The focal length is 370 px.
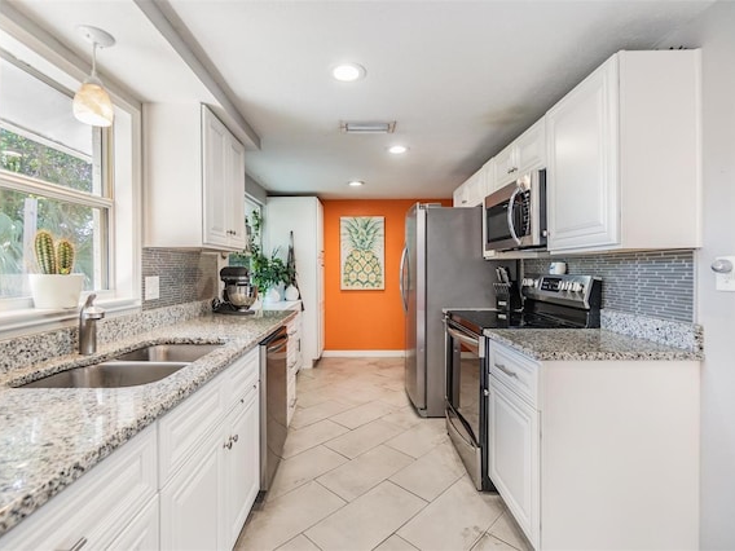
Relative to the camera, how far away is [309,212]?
466 centimetres

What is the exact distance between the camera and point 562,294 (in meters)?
2.33

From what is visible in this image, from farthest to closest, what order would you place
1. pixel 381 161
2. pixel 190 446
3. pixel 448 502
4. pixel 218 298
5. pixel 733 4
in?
pixel 381 161 > pixel 218 298 > pixel 448 502 > pixel 733 4 > pixel 190 446

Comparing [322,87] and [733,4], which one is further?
[322,87]

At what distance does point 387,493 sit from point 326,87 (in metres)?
2.28

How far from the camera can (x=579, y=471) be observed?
4.95 feet

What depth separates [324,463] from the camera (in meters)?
2.36

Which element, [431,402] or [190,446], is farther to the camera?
[431,402]

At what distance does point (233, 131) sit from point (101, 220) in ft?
3.27

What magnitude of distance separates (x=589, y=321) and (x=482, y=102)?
1.41m

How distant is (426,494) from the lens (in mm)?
2071

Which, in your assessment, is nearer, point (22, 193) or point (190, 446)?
point (190, 446)

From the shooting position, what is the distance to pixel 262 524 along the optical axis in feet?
5.90

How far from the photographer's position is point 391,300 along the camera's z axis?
5.29 metres

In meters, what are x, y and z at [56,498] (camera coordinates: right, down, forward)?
(-0.54, 0.39, 0.63)

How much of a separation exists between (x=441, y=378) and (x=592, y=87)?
2.27 meters

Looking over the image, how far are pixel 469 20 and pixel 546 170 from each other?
35.8 inches

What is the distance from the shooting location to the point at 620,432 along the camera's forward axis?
150 centimetres

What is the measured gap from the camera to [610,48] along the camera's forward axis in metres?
1.71

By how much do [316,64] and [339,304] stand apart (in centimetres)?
382

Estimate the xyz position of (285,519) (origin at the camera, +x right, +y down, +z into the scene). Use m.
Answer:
(-0.41, 1.22, 1.84)

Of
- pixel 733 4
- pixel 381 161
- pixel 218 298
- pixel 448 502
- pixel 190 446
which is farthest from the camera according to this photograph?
pixel 381 161

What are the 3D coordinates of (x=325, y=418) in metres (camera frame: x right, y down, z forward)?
(-0.35, 1.20, 3.09)
